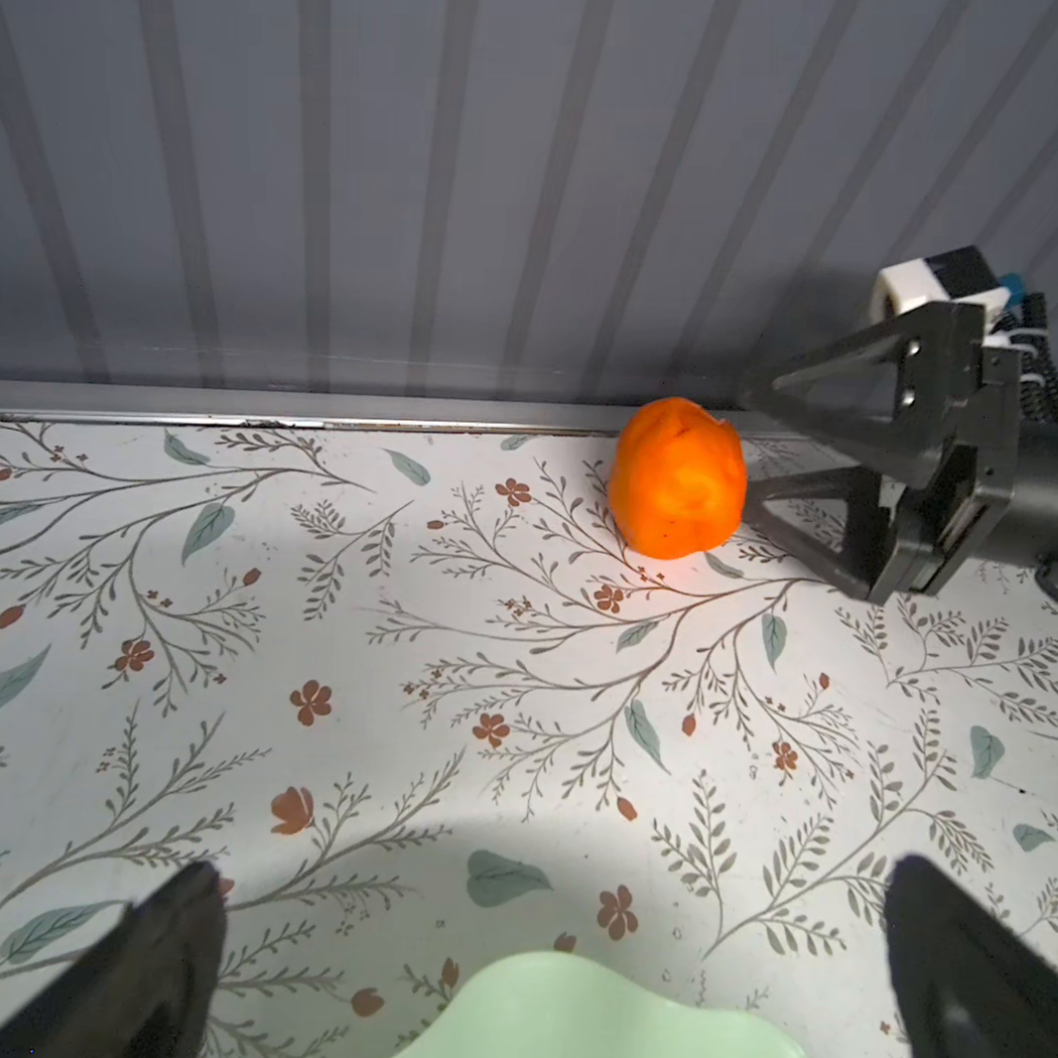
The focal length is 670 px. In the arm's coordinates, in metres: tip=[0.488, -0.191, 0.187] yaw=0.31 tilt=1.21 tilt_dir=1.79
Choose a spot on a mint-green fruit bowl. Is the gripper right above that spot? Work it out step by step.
Mint-green fruit bowl: at (548, 1032)
Spot straight below the gripper: (449, 1017)
Gap right in the picture ≈ 0.028 m
Gap up in the picture ≈ -0.003 m
Picture right, in the arm's axes = (cos(yaw), sin(yaw)) = (cos(0.31), sin(0.31)) = (0.952, 0.305)
Picture up, in the arm's axes = (-sin(yaw), cos(yaw)) = (-0.305, 0.952)
Move = gap right × picture right + gap up × picture up = 0.028 × (0.952, 0.305) + (-0.003) × (-0.305, 0.952) = (0.028, 0.006) m
New position = tip + move = (0.488, -0.191) + (0.028, 0.006) = (0.516, -0.185) m
Distance to move = √(0.028² + 0.006²) = 0.029 m
Lined up (within 0.02 m)? 0.029 ≥ 0.02, so no
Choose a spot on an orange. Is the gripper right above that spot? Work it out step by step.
Orange: at (681, 478)
Spot straight below the gripper: (449, 1017)
Gap right in the picture ≈ 0.090 m
Gap up in the picture ≈ 0.193 m
Picture right, in the arm's axes = (cos(yaw), sin(yaw)) = (cos(0.31), sin(0.31)) = (0.952, 0.305)
Picture up, in the arm's axes = (-sin(yaw), cos(yaw)) = (-0.305, 0.952)
Move = gap right × picture right + gap up × picture up = 0.090 × (0.952, 0.305) + 0.193 × (-0.305, 0.952) = (0.027, 0.211) m
New position = tip + move = (0.488, -0.191) + (0.027, 0.211) = (0.515, 0.020) m
Distance to move = √(0.027² + 0.211²) = 0.213 m
Lined up (within 0.02 m)? 0.213 ≥ 0.02, so no
